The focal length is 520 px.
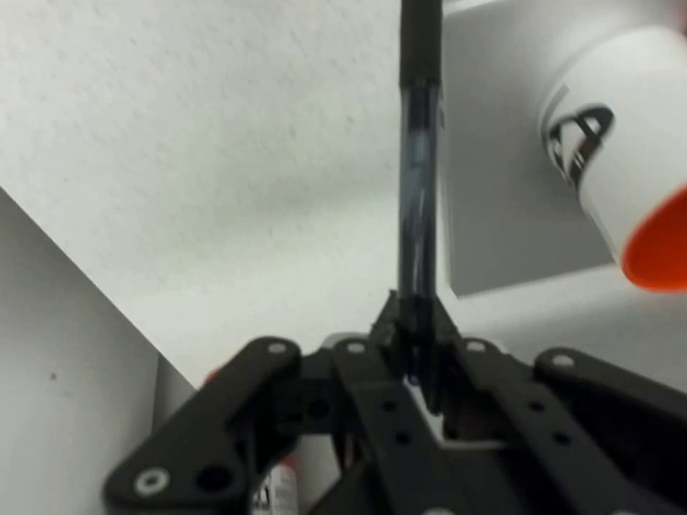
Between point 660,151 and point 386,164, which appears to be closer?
point 660,151

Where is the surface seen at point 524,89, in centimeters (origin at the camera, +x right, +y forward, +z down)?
(9.6, 28.9, -9.0)

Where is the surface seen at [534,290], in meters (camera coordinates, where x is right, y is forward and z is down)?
(0.161, 0.458, 0.028)

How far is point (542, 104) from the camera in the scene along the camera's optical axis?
295 mm

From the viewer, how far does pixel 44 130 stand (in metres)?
0.285

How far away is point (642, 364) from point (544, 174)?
33.9cm

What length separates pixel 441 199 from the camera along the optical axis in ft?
1.145

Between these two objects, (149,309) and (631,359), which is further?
(631,359)

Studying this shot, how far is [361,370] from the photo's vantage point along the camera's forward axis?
0.385 ft

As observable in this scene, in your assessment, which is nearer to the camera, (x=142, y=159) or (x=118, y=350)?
(x=142, y=159)

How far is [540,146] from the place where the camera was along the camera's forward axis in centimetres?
31.9

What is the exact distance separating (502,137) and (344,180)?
0.097 m

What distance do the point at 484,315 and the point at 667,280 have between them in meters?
0.225

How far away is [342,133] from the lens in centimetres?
31.3

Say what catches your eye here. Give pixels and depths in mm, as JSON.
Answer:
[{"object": "pen", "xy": [418, 193], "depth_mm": 145}]

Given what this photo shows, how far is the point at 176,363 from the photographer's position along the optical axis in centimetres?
47.8

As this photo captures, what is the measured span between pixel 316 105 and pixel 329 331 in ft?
0.749

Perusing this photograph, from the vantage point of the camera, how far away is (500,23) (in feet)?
0.851
